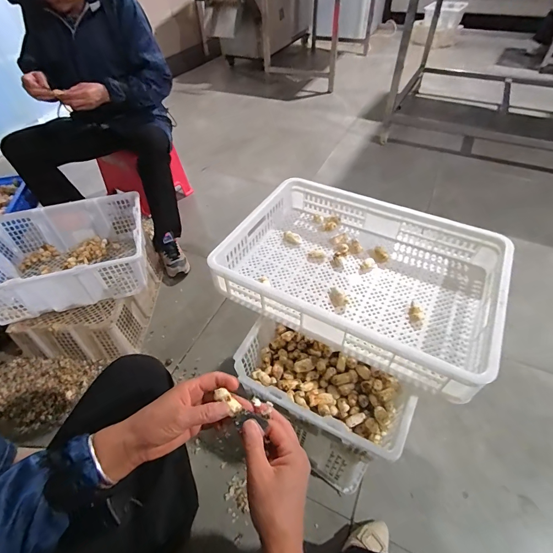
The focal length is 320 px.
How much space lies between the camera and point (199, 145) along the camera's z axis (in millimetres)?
2095

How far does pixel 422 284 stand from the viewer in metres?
0.792

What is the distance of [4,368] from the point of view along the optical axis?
40.40 inches

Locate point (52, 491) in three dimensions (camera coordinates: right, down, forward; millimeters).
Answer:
(-237, 227, 340)

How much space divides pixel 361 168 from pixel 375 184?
0.153 metres

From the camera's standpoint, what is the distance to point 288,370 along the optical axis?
0.740m

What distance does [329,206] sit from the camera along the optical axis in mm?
943

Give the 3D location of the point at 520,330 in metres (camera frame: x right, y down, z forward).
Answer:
(0.936, 0.208, 1.238)

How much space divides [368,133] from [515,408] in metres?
1.836

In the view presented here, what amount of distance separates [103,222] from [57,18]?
63.8 centimetres

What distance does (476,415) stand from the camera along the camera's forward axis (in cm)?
93.2

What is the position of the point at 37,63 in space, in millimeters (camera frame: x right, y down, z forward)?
(-834, -744, 1124)

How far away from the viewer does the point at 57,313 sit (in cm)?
97.9

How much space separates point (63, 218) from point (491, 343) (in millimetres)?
1254

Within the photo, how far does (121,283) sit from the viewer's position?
96.0 centimetres

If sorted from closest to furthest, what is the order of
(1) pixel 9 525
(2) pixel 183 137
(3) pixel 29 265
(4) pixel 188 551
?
1. (1) pixel 9 525
2. (4) pixel 188 551
3. (3) pixel 29 265
4. (2) pixel 183 137

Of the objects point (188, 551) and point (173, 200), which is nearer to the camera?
point (188, 551)

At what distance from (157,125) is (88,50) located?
1.017ft

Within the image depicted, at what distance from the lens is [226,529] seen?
0.738m

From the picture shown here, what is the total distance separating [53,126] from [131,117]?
30.6 cm

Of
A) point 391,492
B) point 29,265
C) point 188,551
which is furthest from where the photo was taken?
point 29,265

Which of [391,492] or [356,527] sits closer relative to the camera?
[356,527]

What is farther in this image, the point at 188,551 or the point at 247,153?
the point at 247,153
